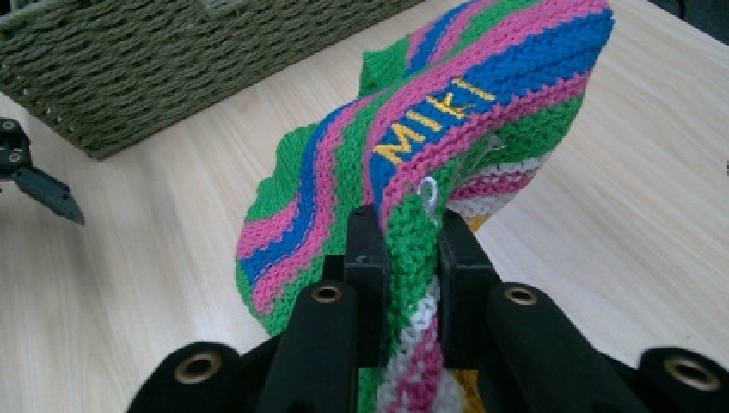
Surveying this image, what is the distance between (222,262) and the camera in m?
0.270

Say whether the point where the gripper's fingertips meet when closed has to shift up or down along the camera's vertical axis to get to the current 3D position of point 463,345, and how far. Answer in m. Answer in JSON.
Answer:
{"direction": "down", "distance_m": 0.021}

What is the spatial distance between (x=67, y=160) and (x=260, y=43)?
0.668 ft

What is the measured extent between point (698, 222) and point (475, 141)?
0.248 m

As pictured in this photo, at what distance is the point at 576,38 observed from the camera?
0.081 metres

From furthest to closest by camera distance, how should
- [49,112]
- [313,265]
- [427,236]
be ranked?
[49,112]
[313,265]
[427,236]

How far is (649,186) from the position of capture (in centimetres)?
25.5

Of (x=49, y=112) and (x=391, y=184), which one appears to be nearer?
(x=391, y=184)

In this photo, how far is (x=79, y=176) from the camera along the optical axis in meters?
0.325

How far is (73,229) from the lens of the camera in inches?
11.80

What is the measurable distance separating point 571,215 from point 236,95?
0.295 metres

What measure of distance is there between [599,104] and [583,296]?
15.7cm

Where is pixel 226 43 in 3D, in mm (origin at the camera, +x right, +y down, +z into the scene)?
(-114, -134, 307)

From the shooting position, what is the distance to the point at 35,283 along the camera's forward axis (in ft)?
0.924

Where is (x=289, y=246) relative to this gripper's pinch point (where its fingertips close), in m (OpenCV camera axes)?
(-0.035, 0.008, 0.021)

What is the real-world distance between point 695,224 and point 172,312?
352 millimetres

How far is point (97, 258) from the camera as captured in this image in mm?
285

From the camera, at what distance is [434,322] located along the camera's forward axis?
0.255 ft

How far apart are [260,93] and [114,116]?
0.120 meters

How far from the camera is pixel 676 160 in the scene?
0.261 metres

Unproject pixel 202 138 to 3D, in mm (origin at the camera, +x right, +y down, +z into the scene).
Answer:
(-142, -59, 326)

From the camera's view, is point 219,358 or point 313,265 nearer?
point 219,358

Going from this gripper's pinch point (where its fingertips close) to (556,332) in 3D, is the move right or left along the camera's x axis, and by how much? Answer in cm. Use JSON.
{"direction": "right", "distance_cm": 2.1}

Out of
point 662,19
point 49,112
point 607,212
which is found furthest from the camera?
point 662,19

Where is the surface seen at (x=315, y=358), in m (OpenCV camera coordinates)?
(-0.007, 0.022, 0.053)

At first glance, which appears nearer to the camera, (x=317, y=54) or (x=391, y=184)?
(x=391, y=184)

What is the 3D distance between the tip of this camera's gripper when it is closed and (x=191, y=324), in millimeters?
202
